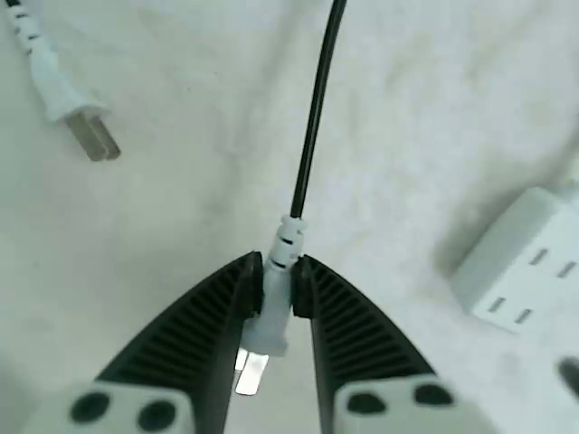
Q: Along the viewing direction, how far away is the spot at (221, 167)? A rough figure will do. Answer in a sentence.
A: The spot at (221, 167) lies at roughly 6 inches from the camera.
Q: Camera-to-spot at (470, 288) range? A rough figure will do. Answer in a sentence.
A: From the lens, the spot at (470, 288) is about 6 inches away.
Q: Quick sanity check: the spot at (338, 358) more than 8 inches out from the camera?
A: no
Q: Report the depth value at the spot at (242, 16). A rough figure will do. Answer in a sentence.
A: The z-distance from the camera to the spot at (242, 16) is 5 inches.
Q: What's the 3D distance the spot at (221, 167) to the spot at (242, 16)? A rough figure will do. Answer in a sentence.
A: The segment joining the spot at (221, 167) and the spot at (242, 16) has a length of 2 inches.
Q: Please determine how far apart the spot at (470, 288) and the spot at (270, 367) are. A rough figure will do. Answer in a sentence.
A: The 3D distance between the spot at (470, 288) and the spot at (270, 367) comes to 4 inches.
Q: Is the gap between the camera and the spot at (379, 260) smaller than 3 inches?
A: no
